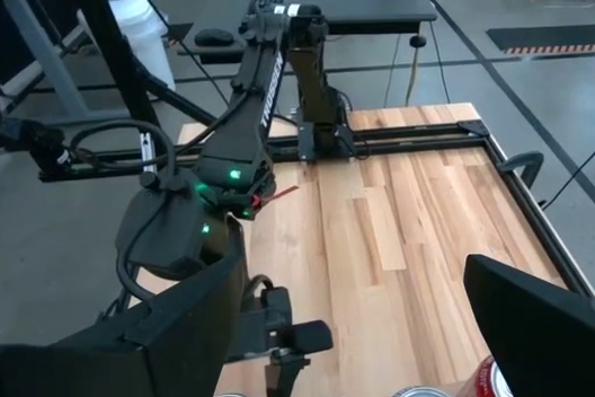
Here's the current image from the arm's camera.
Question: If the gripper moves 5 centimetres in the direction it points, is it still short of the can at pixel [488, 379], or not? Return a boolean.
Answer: True

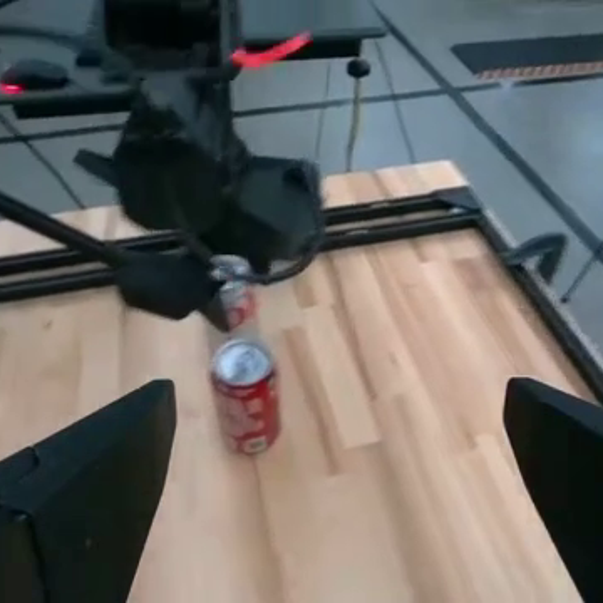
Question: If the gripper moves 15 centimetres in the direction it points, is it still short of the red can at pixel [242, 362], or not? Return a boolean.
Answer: True

